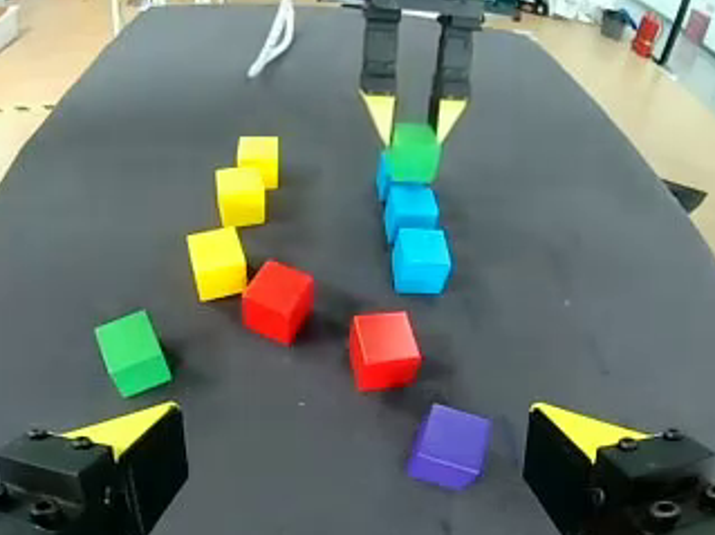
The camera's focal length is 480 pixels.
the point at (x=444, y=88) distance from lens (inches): 12
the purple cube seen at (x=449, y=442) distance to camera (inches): 8
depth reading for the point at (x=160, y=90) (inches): 18
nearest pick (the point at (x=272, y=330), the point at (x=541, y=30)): point at (x=272, y=330)
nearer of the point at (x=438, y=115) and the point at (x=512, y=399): point at (x=512, y=399)
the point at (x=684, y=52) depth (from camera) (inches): 130
